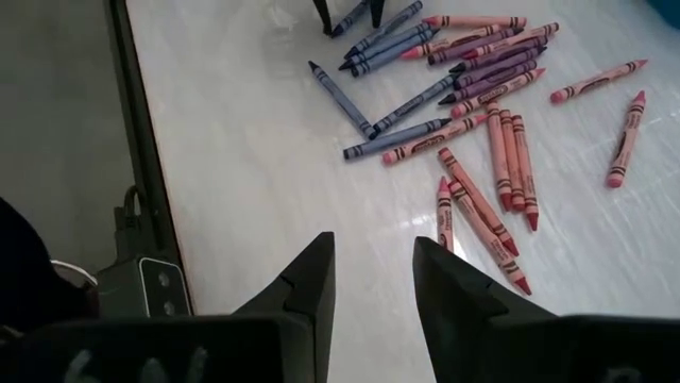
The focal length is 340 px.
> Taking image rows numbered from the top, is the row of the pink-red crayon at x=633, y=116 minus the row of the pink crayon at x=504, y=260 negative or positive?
Negative.
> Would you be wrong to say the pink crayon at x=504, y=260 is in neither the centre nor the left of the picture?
No.
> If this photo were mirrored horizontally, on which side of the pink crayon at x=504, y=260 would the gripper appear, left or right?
Right.
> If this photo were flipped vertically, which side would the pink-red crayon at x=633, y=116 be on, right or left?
Right.
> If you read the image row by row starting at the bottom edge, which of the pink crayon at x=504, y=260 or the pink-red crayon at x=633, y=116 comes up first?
The pink crayon.
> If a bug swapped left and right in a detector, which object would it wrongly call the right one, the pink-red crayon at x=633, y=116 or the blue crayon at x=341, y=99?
The blue crayon.
